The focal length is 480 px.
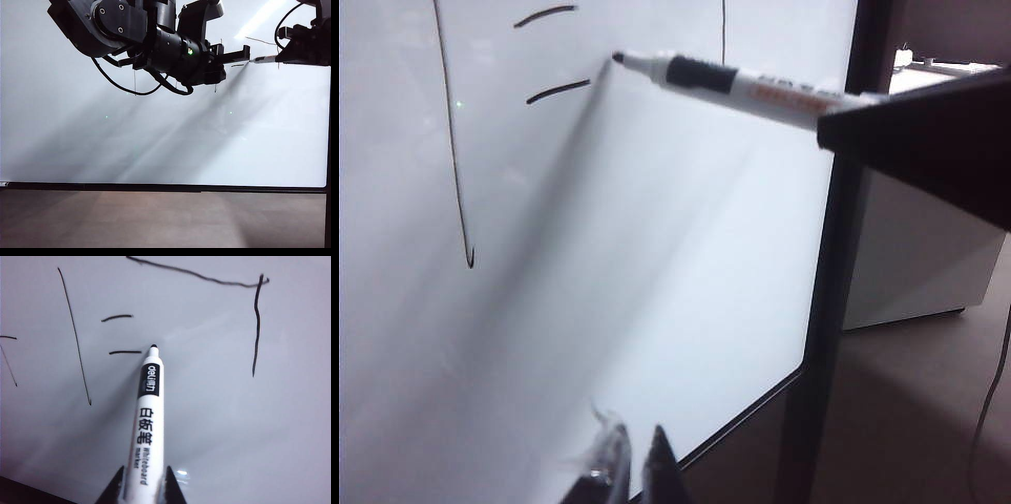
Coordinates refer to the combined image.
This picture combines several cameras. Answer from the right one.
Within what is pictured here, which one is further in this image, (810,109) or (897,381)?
(897,381)

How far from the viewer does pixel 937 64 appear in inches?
53.50

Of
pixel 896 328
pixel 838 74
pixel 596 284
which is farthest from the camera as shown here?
pixel 896 328

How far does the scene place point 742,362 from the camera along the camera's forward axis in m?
0.394

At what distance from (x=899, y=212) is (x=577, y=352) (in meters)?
1.245

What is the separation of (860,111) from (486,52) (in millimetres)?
134

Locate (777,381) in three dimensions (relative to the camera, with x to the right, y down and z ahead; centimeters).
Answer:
(8.9, 12.2, 45.4)

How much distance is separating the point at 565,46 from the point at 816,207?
9.74 inches

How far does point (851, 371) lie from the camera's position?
138.0cm

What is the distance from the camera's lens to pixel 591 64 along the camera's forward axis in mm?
204

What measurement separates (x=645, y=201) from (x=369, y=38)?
5.36 inches

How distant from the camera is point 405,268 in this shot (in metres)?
0.184

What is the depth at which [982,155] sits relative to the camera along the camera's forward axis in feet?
0.442

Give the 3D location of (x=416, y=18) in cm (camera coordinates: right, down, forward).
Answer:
(-8.8, -7.7, 15.7)

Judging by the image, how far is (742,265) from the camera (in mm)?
340

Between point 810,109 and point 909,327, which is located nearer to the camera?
point 810,109

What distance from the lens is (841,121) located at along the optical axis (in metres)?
0.159
